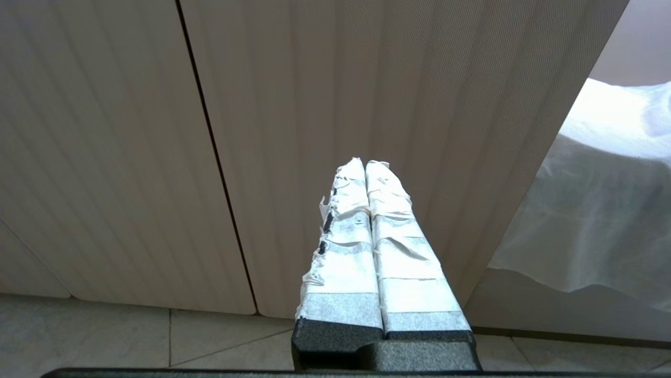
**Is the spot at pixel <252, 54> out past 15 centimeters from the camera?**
Yes

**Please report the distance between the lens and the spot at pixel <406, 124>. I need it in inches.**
15.8 inches

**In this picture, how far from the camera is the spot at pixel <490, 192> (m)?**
0.466 meters

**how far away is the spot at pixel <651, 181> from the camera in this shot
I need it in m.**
0.459 meters

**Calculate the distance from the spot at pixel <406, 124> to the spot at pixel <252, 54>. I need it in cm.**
18.6 centimeters

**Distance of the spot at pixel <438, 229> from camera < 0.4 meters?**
No

